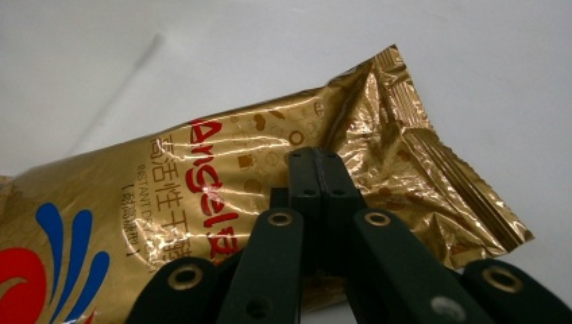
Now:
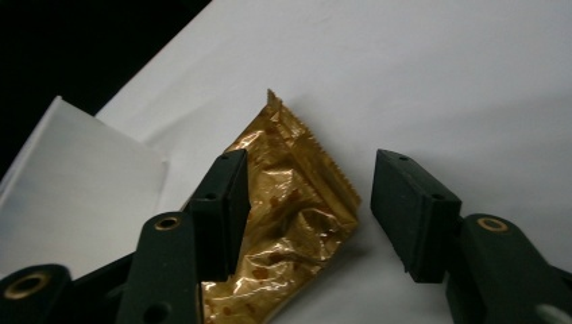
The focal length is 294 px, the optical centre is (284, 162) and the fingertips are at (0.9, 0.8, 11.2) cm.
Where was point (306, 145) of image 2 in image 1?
[432, 142]
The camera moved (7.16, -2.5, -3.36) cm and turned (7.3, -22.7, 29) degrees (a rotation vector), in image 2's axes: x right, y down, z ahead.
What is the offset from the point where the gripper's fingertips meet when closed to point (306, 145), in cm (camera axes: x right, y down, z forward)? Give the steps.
Same point in image 1: (432, 142)
Lens distortion: small
Corrected for the turn = (432, 142) rotated by (-7.3, 22.7, -29) degrees = (582, 51)
Disparity in x = 582 - 306 = 276 px
Pixels from centre = 582 - 284 = 298 px
Depth = (focal length * move right - pixels from centre * move ahead) / disparity = (294 * 7.16 - 298 * (-3.36)) / 276 = (2105.04 - (-1001.28)) / 276 = 3106.32 / 276 = 11.3 cm
Right of the camera = (x - centre x) * depth / focal length = (306 - 284) * 11.3 / 294 = 0.8 cm
Down from the camera = (y - centre y) * depth / focal length = (145 - 162) * 11.3 / 294 = -0.7 cm
Offset = (right, down, depth) - fingertips = (0.8, -0.7, 11.3) - (0.9, 0.8, 11.2) = (-0.1, -1.5, 0.1) cm
Is that point where the fingertips would close? maybe
